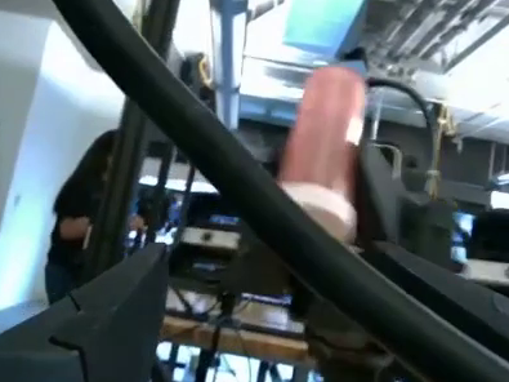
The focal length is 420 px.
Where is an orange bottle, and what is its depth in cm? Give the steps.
Pixel: (316, 172)
Edges: (284, 149), (356, 154)
Size in pixels = sqrt((356 - 284)^2 + (154 - 149)^2) = 72 px
Real size ≈ 2.4 cm
Depth = focal length * real size / size in pixels = 420 * 2.4 / 72 = 14.0 cm
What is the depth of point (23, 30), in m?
3.81
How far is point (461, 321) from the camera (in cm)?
7.3
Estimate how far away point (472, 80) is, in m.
4.13
